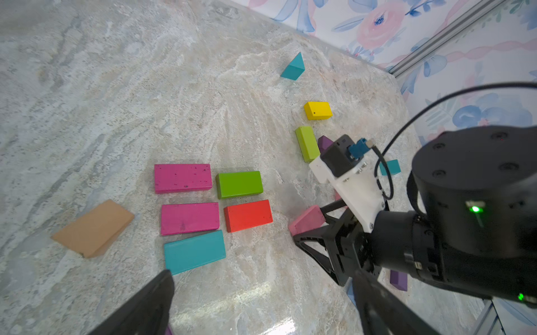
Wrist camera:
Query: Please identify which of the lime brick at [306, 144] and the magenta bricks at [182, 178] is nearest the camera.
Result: magenta bricks
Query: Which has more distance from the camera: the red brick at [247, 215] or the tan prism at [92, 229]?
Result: red brick
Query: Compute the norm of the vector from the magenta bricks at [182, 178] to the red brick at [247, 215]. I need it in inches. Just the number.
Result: 3
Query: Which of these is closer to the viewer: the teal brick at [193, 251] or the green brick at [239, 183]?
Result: teal brick
